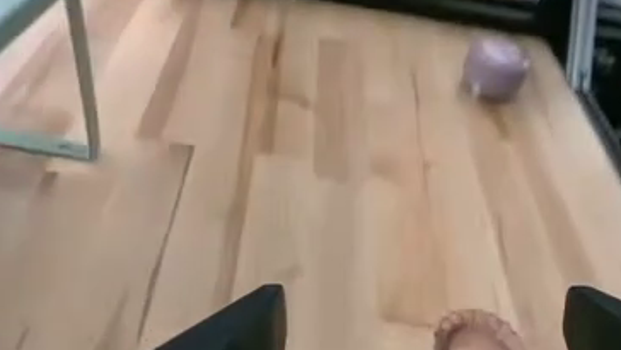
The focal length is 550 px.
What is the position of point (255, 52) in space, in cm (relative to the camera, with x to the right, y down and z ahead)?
(-5.0, -11.4, 53.5)

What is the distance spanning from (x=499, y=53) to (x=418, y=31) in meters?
0.129

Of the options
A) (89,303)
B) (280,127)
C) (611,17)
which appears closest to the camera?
(89,303)

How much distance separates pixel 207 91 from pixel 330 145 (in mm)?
115

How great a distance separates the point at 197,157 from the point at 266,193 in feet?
0.198

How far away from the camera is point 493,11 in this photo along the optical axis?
65.1 cm

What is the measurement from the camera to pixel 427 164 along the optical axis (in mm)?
442

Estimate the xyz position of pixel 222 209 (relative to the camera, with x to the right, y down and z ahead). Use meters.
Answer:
(-0.057, 0.023, 0.379)

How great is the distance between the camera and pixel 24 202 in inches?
14.30

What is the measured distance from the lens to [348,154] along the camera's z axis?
0.439m

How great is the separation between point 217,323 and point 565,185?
0.427 m

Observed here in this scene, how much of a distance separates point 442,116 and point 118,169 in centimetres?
27.4

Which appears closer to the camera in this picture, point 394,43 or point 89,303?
point 89,303

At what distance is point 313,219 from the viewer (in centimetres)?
38.2

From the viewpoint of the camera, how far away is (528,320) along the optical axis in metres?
0.336

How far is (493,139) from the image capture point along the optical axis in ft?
1.582

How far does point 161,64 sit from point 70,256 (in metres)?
0.216

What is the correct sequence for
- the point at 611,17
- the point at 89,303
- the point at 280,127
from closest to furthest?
the point at 89,303 → the point at 280,127 → the point at 611,17

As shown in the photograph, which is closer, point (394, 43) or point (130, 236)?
point (130, 236)

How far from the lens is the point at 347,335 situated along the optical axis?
1.032 ft

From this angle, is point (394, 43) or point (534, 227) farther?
point (394, 43)

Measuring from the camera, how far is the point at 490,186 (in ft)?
1.417

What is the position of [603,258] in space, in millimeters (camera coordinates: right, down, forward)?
(219, 62, 386)
